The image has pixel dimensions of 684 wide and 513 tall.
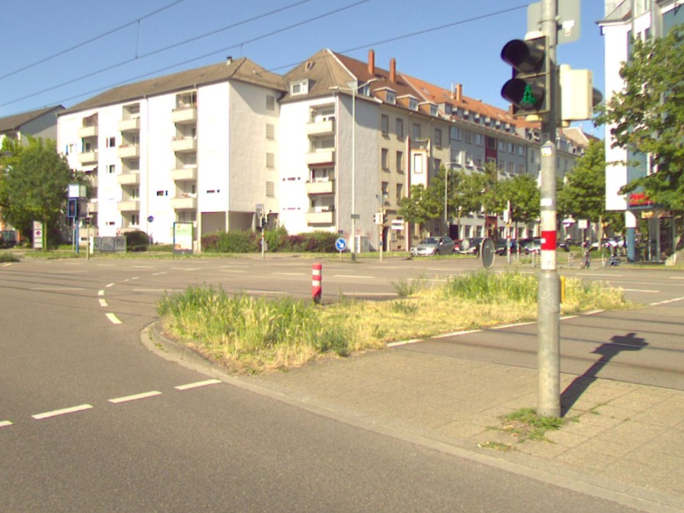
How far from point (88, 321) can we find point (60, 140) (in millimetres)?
69920

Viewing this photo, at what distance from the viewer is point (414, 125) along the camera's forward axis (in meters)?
72.2

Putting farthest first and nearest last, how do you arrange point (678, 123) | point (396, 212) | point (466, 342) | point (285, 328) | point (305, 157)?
point (396, 212)
point (305, 157)
point (678, 123)
point (466, 342)
point (285, 328)

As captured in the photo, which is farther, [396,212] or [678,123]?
[396,212]

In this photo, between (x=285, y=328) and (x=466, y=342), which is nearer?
(x=285, y=328)

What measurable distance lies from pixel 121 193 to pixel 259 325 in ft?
208

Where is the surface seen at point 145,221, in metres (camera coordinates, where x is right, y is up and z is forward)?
(-16.58, 2.88, 56.38)

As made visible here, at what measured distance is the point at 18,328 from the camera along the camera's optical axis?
1018 cm

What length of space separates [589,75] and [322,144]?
192ft

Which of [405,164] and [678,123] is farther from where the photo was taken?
[405,164]

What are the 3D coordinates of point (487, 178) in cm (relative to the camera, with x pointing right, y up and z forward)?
(1500, 797, 7325)

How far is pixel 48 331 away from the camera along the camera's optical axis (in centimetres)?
974

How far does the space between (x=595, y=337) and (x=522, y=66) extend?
18.6ft

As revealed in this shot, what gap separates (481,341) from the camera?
912 centimetres

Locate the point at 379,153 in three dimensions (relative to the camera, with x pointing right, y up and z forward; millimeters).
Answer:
(3492, 9621, 66433)

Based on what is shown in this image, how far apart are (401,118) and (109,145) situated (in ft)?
99.3

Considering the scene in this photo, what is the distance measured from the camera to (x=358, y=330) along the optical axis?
9262 millimetres

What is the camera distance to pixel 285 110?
63.9 metres

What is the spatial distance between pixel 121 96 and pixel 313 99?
78.0 ft

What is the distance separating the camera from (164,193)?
2508 inches

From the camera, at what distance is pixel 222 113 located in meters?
59.0

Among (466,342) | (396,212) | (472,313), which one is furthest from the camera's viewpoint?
(396,212)

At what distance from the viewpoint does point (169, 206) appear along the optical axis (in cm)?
6329
